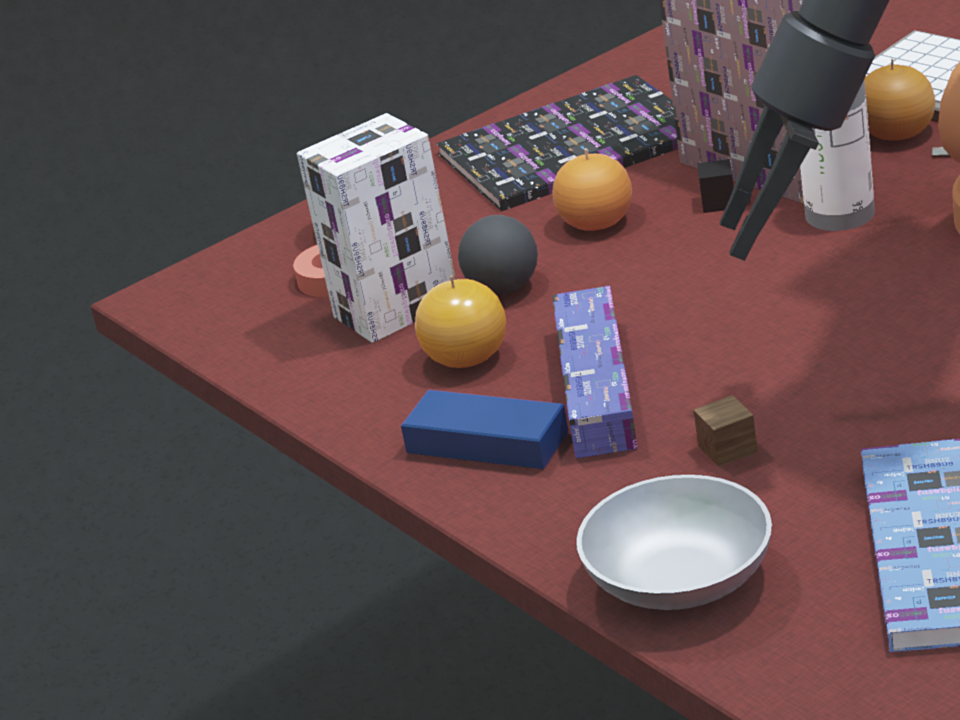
From the camera's viewpoint, is point (880,253) closer in than the bowl at (675,541)?
No.
Quick check: how far is the block at (715,184) from the bowl at (675,541)? Use meters. Tell me briefly.
Roughly 0.5 meters in a straight line.
Quick one: how much further out is point (132,159) than the block at (715,184)? Use meters. Tell me briefly.
Point (132,159) sits 1.9 meters further back.
Tell me the distance from the camera to the ball at (498,253). Use meters. Tell me briefly.
Looks like 1.8 meters.
Report the depth value at the box at (594,373). Use meters. Tell me briefly.
Maybe 1.7 meters.
Depth of point (892,101) from the viewer? Use meters. Tell me briefly.
It's roughly 2.0 meters from the lens.
